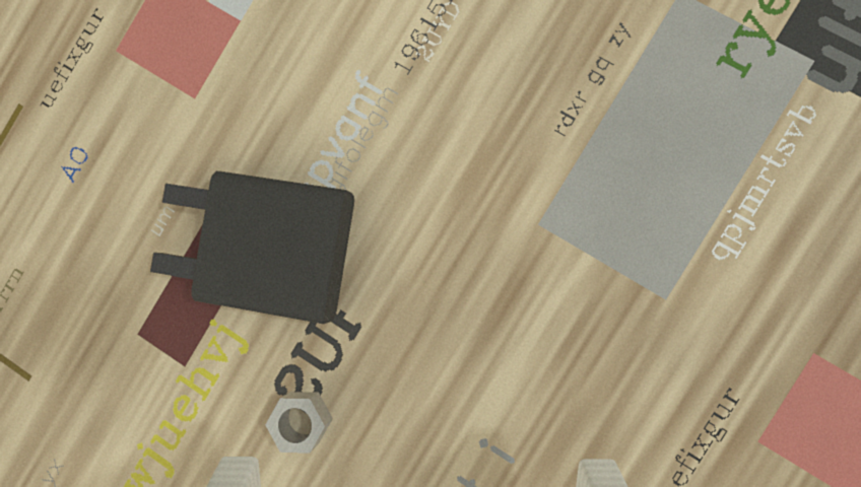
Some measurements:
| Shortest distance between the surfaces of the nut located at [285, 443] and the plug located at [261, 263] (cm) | 2 |
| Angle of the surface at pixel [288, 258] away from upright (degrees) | 90 |
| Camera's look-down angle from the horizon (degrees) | 83 |
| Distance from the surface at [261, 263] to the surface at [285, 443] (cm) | 5 |
